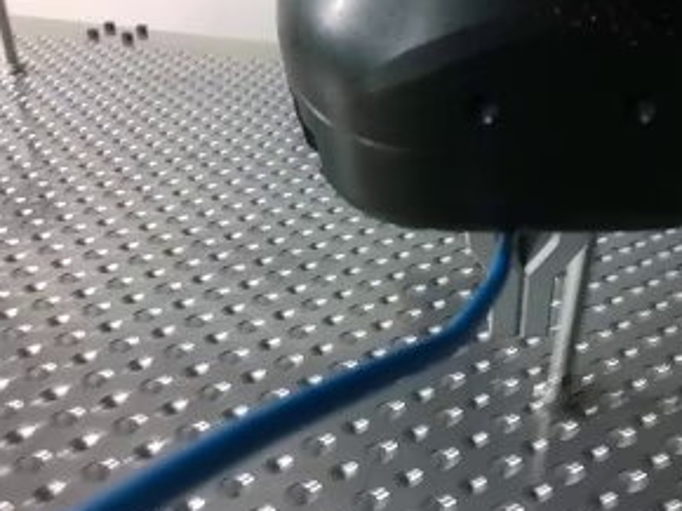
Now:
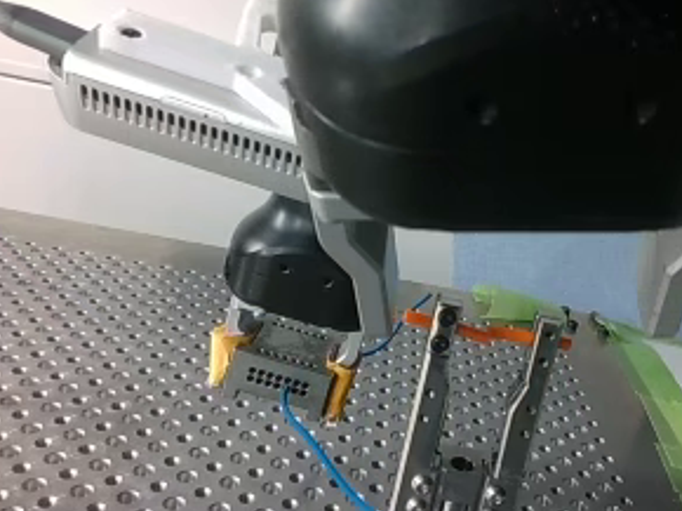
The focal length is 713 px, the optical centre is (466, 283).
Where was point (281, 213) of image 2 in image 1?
out of view
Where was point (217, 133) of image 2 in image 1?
out of view
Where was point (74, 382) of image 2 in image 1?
[246, 144]
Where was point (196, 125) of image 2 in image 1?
out of view
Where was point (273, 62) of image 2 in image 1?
out of view
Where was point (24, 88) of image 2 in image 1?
out of view
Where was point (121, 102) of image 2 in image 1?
out of view
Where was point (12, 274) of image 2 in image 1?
[175, 74]
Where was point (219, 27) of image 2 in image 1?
out of view
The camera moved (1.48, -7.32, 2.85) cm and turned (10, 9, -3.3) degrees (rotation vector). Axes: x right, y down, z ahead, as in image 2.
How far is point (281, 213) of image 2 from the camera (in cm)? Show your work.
Match in image 1: out of view, so can't triangulate
Depth by eye ≈ 28.7 cm
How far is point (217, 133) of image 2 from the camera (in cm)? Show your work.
Match in image 1: out of view, so can't triangulate
Depth by eye ≈ 22.1 cm
